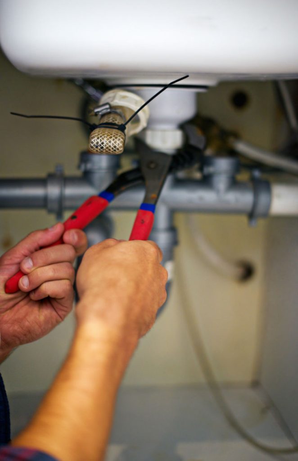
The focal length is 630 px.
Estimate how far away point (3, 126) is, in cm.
87.1
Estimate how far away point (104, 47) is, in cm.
55.6
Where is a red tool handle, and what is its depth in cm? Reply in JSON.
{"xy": [69, 224], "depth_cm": 62.6}
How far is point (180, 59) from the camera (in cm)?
56.4
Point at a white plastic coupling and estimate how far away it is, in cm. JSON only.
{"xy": [129, 106], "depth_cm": 61.8}
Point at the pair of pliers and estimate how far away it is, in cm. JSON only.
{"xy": [119, 185], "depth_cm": 66.6}
